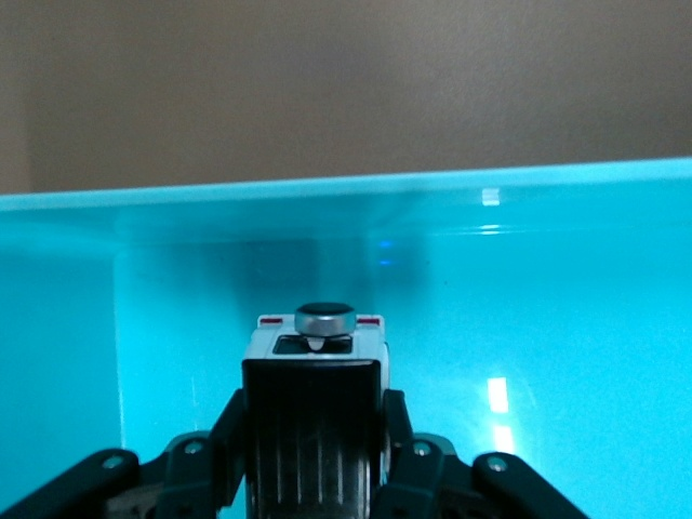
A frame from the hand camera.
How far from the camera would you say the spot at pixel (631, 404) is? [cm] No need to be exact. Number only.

20

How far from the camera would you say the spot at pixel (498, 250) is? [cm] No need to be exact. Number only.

20

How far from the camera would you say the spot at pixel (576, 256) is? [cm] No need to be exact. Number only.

20

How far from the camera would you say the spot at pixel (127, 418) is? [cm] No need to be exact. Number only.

23

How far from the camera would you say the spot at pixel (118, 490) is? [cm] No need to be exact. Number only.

10

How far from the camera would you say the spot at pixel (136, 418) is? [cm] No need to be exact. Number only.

23

